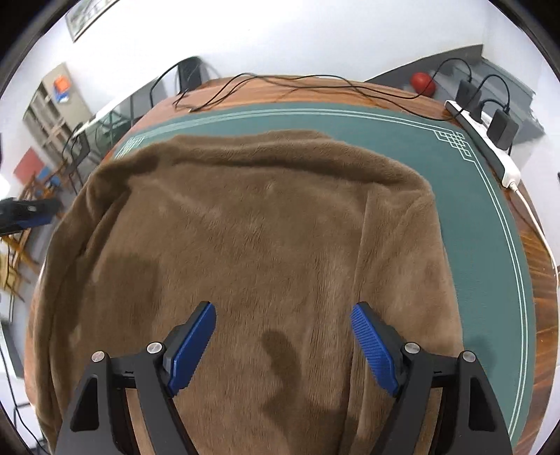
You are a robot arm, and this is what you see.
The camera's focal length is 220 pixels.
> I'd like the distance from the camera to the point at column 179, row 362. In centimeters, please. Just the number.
6.6
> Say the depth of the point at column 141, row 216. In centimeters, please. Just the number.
20.8
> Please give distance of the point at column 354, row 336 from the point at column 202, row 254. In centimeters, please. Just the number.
13.9
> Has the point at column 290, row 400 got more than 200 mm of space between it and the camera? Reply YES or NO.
NO.
